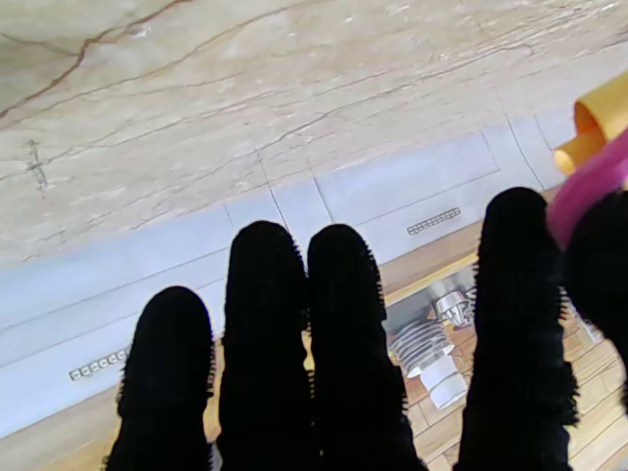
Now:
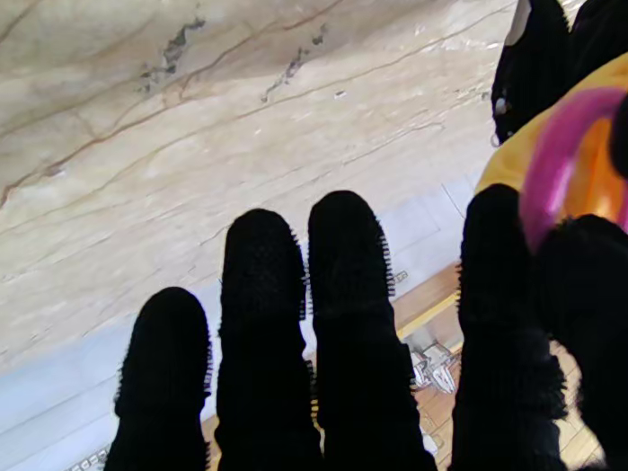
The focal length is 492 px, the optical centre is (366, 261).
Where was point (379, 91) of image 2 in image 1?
out of view
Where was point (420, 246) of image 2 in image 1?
[477, 184]
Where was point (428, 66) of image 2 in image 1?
out of view
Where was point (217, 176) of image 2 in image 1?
[296, 69]
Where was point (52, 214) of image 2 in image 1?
[126, 83]
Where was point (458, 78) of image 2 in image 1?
out of view
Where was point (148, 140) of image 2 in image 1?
[236, 9]
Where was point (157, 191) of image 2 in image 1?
[233, 75]
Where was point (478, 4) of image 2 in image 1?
out of view
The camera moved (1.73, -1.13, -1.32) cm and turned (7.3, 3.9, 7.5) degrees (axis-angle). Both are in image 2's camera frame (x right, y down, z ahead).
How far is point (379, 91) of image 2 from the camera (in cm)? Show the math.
Match in image 1: out of view, so can't triangulate
Depth by eye: about 25.8 cm
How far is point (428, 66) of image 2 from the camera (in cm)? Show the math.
Match in image 1: out of view, so can't triangulate
Depth by eye: about 26.0 cm
